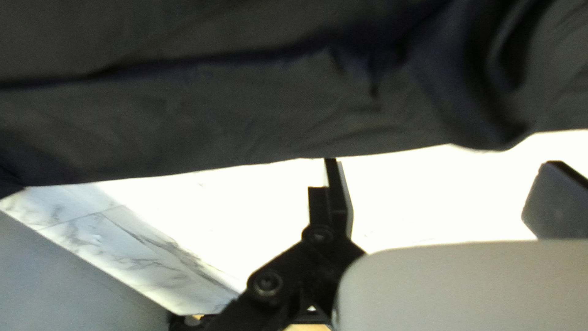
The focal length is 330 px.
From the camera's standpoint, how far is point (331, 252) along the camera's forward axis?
0.313 feet

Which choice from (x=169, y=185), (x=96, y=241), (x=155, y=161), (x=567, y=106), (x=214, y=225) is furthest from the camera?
(x=96, y=241)

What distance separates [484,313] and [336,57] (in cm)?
16.7

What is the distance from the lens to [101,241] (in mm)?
470

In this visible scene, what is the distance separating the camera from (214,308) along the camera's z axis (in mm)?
595

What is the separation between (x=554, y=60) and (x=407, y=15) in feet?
0.251

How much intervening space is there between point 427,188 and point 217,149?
179mm

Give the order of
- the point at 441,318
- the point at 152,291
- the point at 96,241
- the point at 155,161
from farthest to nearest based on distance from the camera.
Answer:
the point at 152,291 → the point at 96,241 → the point at 155,161 → the point at 441,318

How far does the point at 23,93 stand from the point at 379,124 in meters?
0.276

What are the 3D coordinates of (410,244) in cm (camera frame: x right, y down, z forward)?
(12.1, 7.4, 34.8)

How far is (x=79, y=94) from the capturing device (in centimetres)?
25.4

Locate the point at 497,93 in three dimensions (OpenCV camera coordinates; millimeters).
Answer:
(114, -45, 187)

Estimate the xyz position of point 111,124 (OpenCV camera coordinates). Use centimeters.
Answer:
(-15.3, -4.1, 27.7)

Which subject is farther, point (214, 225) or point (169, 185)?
point (214, 225)

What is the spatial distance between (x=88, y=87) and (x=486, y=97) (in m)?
0.268

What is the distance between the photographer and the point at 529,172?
244 millimetres

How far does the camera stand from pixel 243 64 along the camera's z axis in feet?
0.697

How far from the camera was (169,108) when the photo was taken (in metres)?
0.246

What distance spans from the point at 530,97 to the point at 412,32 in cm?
7.4

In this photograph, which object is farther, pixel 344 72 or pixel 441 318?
pixel 344 72

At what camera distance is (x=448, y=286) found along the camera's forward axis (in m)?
0.068

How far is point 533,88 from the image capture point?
177 mm

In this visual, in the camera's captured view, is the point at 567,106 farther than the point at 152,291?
No
